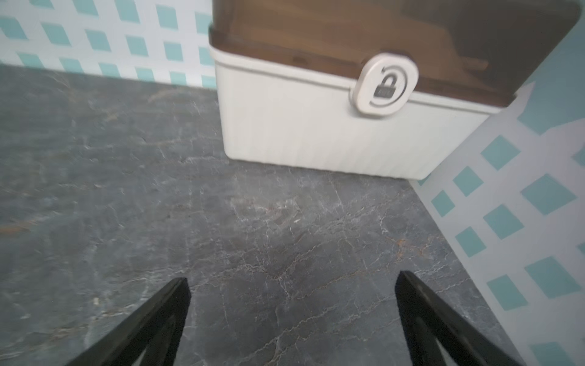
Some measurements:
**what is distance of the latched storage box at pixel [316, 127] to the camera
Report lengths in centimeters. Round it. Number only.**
23

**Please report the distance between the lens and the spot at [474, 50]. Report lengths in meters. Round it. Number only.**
0.18

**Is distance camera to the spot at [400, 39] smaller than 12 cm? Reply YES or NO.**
NO

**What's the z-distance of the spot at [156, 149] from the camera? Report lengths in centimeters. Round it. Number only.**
27

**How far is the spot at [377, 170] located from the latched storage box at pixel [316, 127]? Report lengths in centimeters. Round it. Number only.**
12

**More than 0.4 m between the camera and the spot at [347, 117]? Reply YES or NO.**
NO

